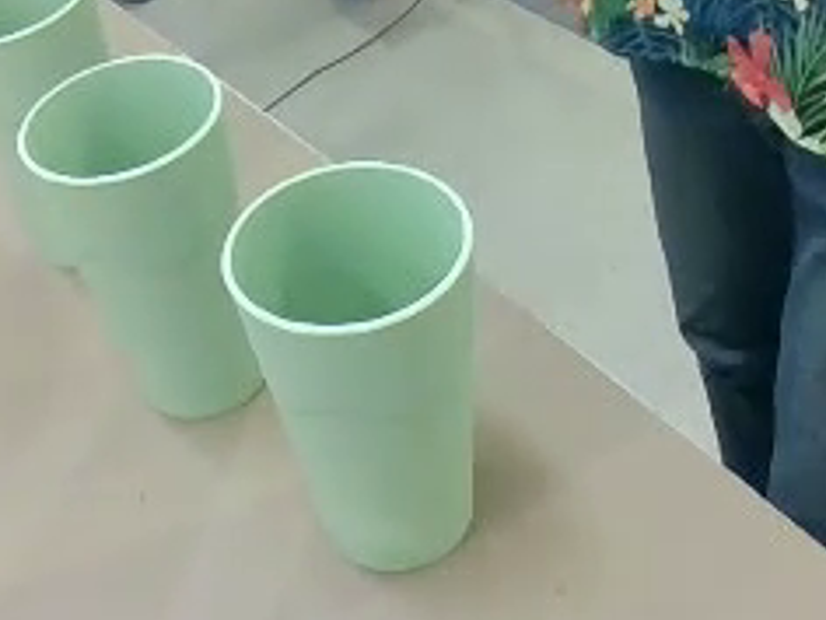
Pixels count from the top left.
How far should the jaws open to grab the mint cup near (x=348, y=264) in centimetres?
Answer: 7.3 cm, roughly.
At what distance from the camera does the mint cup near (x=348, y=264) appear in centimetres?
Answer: 48.4 cm.
